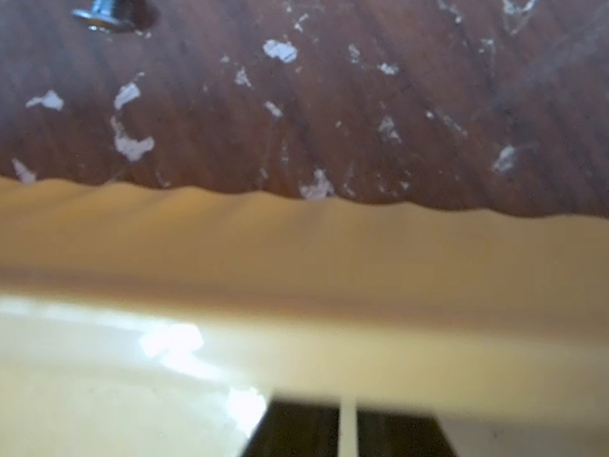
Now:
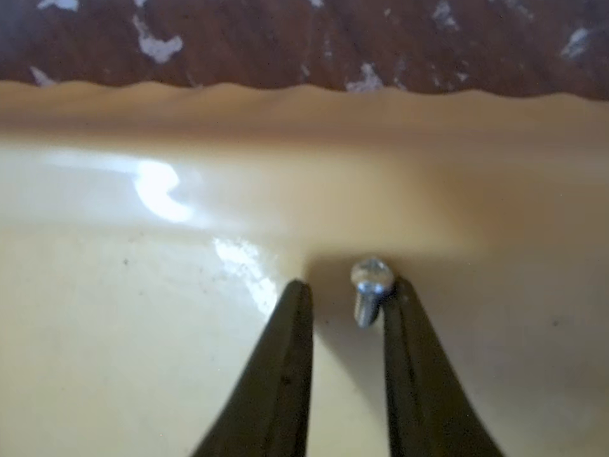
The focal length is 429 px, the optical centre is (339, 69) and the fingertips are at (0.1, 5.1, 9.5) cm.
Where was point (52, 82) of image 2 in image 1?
[31, 176]
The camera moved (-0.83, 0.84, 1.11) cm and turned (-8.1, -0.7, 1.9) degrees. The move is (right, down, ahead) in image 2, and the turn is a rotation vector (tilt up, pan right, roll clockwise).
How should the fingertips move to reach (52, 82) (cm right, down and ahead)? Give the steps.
Match in image 1: (31, 176)
Lens distortion: small, but non-square pixels can throw off triangulation
Estimated depth ≈ 9.6 cm
Right of the camera = (x − centre x) × depth / focal length = (52 − 339) × 9.6 / 429 = -6.4 cm
Down from the camera = (y − centre y) × depth / focal length = (82 − 69) × 9.6 / 429 = 0.3 cm
Offset = (right, down, depth) − fingertips = (-6.4, 0.3, 9.6) − (0.1, 5.1, 9.5) = (-6.5, -4.8, 0.1) cm
Between the fingers? no
